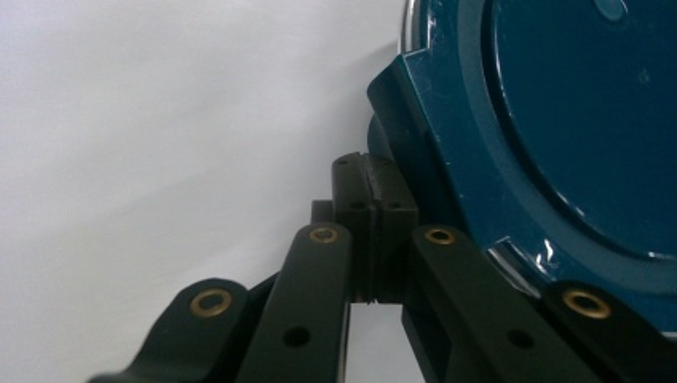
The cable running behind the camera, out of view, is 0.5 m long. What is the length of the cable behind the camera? 0.5 m
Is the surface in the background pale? Yes, the background surface is a pale whitish grey.
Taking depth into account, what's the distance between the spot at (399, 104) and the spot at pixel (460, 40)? 2.4 cm
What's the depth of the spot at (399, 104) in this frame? 9.5 cm
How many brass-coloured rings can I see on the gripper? There are four brass-coloured rings on the gripper.
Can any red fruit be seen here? No, none.
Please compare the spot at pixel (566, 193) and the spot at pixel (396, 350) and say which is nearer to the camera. the spot at pixel (566, 193)
